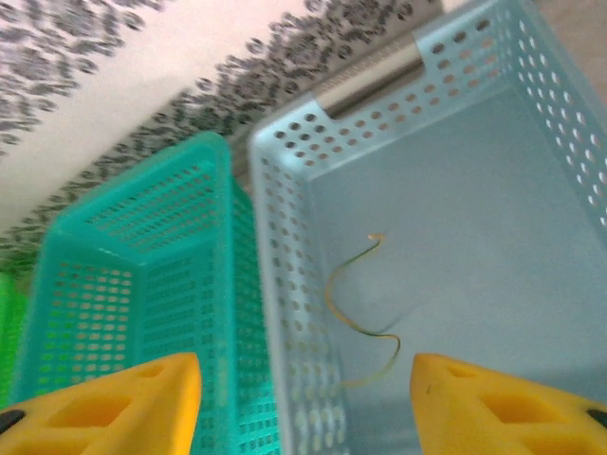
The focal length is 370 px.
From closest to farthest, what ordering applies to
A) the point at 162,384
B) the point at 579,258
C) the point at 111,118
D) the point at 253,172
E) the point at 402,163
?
1. the point at 162,384
2. the point at 579,258
3. the point at 253,172
4. the point at 402,163
5. the point at 111,118

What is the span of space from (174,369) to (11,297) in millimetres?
473

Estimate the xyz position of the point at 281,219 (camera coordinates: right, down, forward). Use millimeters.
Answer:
(-18, -10, 298)

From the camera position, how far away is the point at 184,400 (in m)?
0.082

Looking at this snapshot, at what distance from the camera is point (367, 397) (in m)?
0.270

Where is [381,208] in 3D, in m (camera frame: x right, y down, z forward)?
(0.066, -0.020, 0.314)

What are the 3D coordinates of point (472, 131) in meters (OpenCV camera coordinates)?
(0.134, -0.079, 0.293)

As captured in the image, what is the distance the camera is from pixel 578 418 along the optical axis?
0.201ft

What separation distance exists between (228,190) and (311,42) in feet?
0.526

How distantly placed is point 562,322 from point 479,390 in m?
0.201

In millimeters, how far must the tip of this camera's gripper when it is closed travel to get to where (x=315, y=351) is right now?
182

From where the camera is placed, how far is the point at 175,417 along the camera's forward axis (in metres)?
0.077

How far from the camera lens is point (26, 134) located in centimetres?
34.7

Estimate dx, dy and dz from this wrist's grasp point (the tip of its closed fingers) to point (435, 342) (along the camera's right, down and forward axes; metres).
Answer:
(0.091, 0.042, 0.166)

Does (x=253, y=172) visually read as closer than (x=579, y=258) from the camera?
No

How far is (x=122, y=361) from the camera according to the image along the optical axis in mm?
405

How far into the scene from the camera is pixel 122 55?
0.303 meters

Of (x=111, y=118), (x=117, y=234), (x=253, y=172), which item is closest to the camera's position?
(x=253, y=172)

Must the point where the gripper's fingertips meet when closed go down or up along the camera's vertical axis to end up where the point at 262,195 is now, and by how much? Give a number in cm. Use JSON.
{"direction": "up", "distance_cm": 6.3}

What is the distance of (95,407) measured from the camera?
0.071m

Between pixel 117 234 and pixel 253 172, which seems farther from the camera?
pixel 117 234

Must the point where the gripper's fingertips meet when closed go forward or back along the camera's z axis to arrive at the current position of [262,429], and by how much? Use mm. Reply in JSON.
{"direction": "forward", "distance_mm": 161}

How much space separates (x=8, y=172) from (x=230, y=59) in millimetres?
265

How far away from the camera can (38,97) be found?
318 mm

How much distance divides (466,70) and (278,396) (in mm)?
260

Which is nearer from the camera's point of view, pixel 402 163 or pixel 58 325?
pixel 402 163

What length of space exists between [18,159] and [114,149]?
0.301 feet
